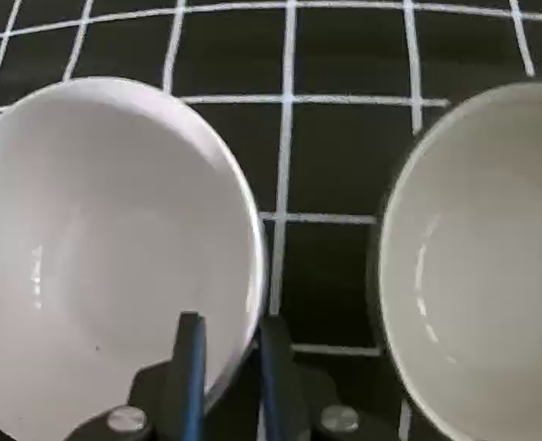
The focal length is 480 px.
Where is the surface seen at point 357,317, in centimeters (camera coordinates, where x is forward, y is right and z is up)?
(16.8, 3.2, -3.6)

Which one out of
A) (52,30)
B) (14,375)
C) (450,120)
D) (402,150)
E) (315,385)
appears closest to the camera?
(315,385)

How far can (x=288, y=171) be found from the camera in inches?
7.16

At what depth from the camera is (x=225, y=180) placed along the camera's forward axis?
12.5 centimetres

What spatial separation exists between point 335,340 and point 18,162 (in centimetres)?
13.0

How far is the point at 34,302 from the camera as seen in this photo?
0.523 feet

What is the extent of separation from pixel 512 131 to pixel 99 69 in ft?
0.58

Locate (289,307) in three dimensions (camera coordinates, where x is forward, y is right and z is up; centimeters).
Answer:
(17.2, 0.7, -3.2)

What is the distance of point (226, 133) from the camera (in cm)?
18.8

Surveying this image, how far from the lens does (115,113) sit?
0.14 m

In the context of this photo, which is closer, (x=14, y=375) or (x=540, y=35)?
(x=14, y=375)

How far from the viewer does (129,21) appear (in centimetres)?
20.6

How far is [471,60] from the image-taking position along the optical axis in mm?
180

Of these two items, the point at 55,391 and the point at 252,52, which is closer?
the point at 55,391

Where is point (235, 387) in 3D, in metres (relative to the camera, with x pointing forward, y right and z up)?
(0.169, -0.013, -0.063)

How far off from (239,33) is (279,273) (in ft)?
0.35

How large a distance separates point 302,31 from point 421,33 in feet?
0.17

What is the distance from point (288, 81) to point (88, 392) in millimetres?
144

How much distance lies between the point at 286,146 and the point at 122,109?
71 mm

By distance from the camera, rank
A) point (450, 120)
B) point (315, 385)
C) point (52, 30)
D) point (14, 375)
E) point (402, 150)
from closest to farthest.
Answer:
1. point (315, 385)
2. point (450, 120)
3. point (14, 375)
4. point (402, 150)
5. point (52, 30)

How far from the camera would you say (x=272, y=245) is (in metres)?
0.18

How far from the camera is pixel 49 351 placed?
15.5cm

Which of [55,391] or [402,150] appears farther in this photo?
[402,150]
